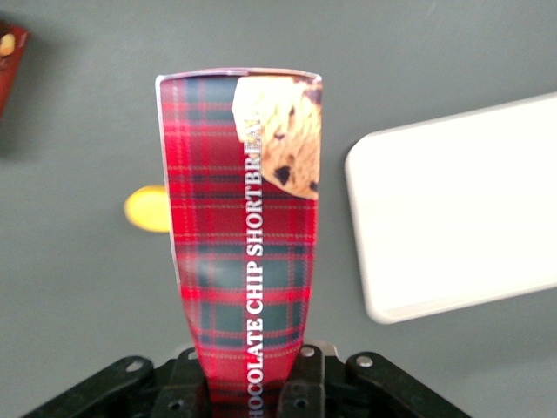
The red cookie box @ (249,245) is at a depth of ten centimetres.
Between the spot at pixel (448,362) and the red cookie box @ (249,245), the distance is fifty-three centimetres.
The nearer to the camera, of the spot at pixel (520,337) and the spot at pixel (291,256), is the spot at pixel (291,256).
